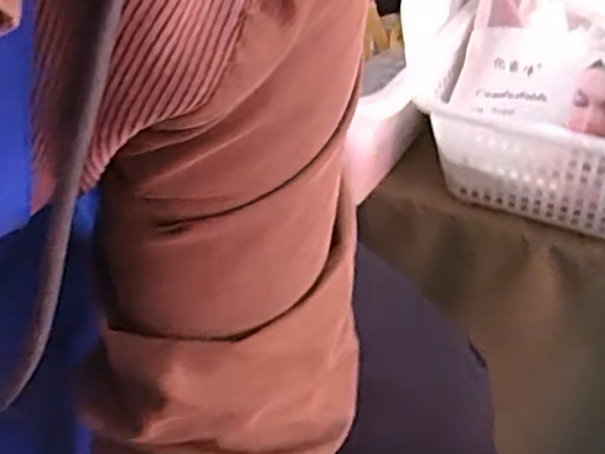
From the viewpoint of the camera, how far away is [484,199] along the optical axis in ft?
2.053

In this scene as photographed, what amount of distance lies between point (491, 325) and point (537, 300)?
4.7cm

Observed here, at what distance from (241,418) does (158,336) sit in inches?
1.78

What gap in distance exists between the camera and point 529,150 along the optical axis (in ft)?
1.835

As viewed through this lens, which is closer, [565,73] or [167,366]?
[167,366]

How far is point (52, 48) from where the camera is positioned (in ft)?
0.616

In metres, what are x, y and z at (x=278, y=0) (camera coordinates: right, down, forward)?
(-0.006, -0.057, 0.180)

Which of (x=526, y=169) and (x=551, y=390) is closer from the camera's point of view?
(x=526, y=169)

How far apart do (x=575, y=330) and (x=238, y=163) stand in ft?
1.541

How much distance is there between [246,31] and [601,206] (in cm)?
46.5

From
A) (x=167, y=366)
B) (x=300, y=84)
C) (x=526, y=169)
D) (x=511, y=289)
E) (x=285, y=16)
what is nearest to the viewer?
(x=285, y=16)

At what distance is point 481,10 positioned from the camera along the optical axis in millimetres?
655

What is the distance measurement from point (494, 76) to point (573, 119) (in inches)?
2.96

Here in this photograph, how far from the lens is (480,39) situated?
25.24 inches

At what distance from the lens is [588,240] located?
598 mm

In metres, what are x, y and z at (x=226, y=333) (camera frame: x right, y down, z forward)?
(-0.028, 0.038, 0.269)

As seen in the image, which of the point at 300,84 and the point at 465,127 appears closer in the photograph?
the point at 300,84

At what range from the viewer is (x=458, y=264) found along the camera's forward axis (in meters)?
0.655

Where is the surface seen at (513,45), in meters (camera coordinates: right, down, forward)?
(0.181, -0.156, 0.617)

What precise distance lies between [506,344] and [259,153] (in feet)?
1.561

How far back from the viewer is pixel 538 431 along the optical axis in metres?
0.667

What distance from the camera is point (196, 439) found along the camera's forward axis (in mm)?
288

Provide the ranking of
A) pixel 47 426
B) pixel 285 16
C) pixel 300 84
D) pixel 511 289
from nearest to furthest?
pixel 285 16
pixel 300 84
pixel 47 426
pixel 511 289
